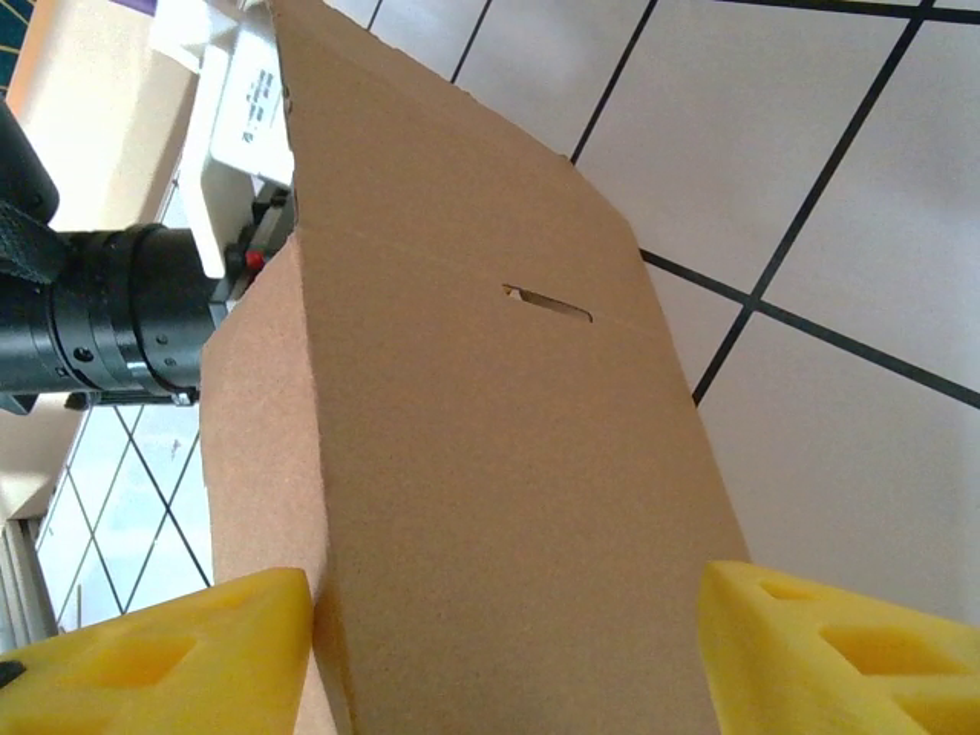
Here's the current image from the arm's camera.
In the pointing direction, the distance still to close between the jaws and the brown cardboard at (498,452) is 3.8 centimetres.
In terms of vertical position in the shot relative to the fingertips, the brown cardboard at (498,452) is further up.
